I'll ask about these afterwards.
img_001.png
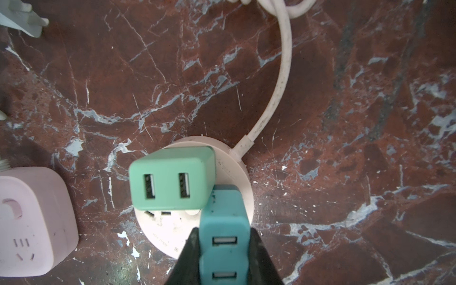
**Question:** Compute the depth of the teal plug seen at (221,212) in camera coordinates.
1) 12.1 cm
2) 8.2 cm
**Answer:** 2) 8.2 cm

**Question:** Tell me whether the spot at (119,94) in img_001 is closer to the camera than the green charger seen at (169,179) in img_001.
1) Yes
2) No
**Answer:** 2) No

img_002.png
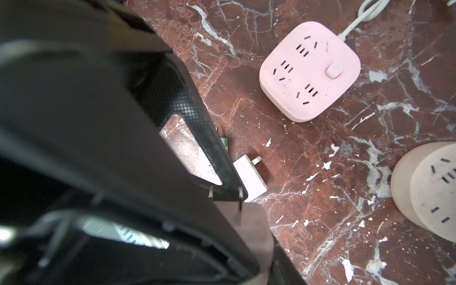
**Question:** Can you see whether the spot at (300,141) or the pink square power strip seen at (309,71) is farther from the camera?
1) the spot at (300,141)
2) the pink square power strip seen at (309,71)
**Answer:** 1) the spot at (300,141)

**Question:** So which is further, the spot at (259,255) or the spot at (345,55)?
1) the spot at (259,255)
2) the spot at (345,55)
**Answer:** 2) the spot at (345,55)

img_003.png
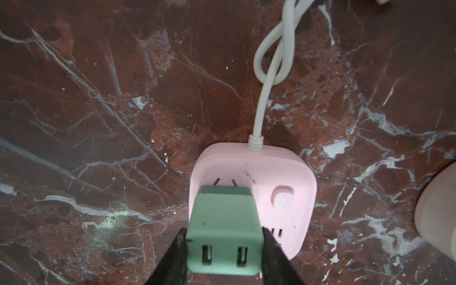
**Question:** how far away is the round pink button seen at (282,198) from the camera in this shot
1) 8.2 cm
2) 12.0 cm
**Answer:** 2) 12.0 cm

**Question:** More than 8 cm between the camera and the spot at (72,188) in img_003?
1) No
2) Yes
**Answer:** 2) Yes

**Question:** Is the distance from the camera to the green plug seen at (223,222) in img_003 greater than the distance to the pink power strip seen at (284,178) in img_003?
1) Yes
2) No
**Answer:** 2) No

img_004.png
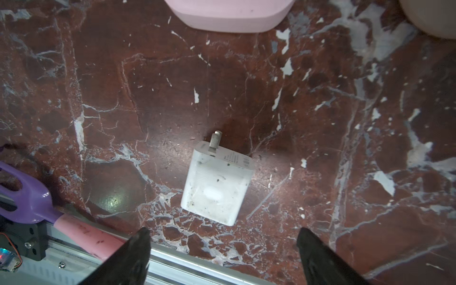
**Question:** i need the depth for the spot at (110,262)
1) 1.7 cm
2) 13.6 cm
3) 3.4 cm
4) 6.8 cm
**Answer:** 4) 6.8 cm

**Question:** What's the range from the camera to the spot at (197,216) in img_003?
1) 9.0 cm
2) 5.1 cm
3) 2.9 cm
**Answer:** 1) 9.0 cm

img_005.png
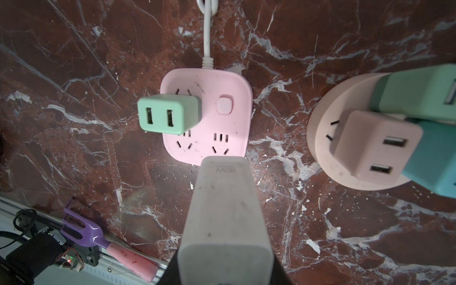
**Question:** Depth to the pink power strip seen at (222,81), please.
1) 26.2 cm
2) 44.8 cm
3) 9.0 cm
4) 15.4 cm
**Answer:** 4) 15.4 cm

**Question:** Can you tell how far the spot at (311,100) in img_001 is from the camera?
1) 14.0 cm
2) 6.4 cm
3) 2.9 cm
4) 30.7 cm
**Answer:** 1) 14.0 cm

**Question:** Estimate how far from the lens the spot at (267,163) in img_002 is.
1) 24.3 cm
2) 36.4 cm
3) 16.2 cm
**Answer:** 1) 24.3 cm

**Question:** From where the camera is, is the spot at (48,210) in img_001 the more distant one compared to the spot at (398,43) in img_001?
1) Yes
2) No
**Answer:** 1) Yes

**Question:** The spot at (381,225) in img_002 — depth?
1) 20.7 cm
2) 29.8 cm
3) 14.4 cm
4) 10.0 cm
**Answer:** 1) 20.7 cm

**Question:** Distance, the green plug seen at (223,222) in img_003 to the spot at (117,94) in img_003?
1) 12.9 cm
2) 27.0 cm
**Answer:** 1) 12.9 cm

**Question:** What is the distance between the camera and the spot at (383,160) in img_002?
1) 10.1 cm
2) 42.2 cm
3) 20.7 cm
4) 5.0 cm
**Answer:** 3) 20.7 cm

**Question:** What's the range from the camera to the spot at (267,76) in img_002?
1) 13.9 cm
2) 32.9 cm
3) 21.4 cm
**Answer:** 3) 21.4 cm

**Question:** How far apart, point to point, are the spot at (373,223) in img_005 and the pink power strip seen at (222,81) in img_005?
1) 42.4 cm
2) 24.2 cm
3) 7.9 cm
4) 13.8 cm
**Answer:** 2) 24.2 cm

